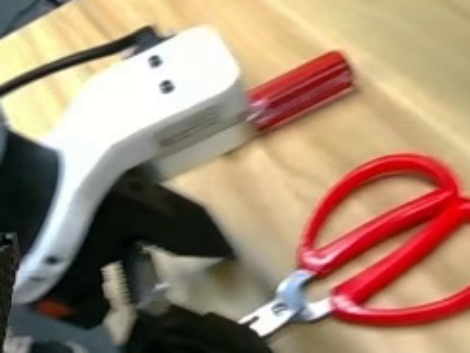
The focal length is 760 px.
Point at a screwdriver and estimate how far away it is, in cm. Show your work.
Location: (298, 85)
Edge pixels: (290, 71), (310, 113)
Apparent size = √((310 - 290)² + (113 - 71)²) = 47 px
Actual size ≈ 2.5 cm
Depth = focal length × actual size / apparent size = 760 × 2.5 / 47 = 40.4 cm
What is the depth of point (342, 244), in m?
0.341
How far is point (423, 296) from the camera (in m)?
0.319
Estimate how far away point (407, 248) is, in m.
0.330
